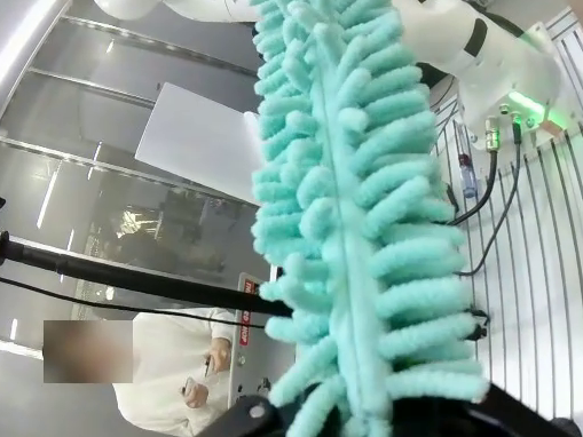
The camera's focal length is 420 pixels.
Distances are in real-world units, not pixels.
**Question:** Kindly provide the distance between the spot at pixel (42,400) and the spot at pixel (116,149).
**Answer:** 185.4 centimeters

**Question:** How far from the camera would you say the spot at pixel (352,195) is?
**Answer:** 11.7 centimeters

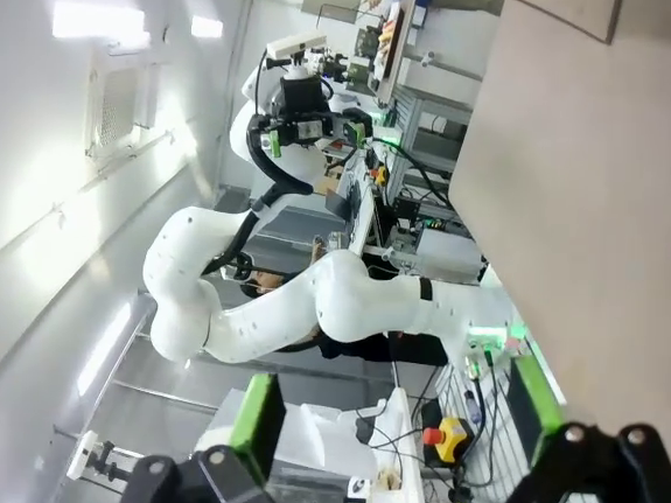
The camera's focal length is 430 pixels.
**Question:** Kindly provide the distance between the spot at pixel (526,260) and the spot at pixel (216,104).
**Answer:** 448.4 centimeters

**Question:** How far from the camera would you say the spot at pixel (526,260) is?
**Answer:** 52.0 centimeters

